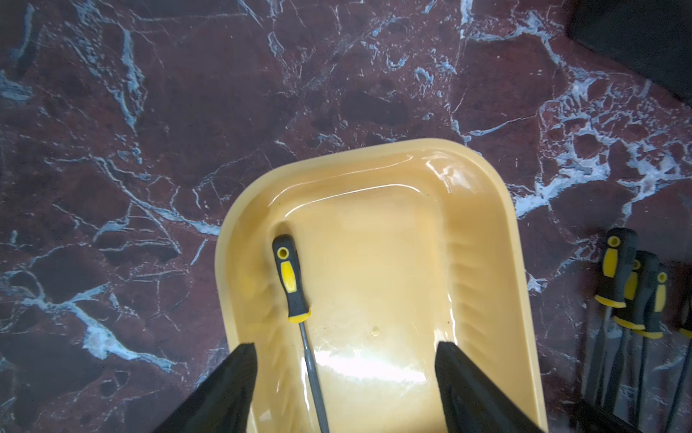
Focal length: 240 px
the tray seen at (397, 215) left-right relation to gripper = right
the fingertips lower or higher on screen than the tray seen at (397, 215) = lower
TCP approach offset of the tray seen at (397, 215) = 4 inches
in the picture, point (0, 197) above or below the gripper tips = above
